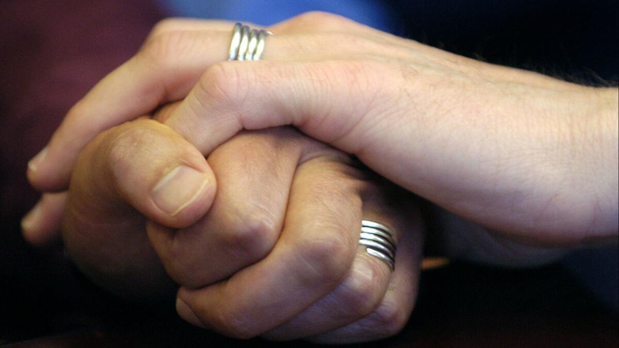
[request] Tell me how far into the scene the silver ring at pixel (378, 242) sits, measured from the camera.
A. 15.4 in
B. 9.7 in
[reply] B
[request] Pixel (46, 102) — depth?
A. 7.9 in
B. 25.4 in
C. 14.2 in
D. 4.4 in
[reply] C
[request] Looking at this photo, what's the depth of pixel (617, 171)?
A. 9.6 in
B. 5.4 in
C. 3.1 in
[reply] A
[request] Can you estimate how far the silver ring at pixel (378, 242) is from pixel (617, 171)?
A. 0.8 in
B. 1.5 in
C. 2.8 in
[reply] C
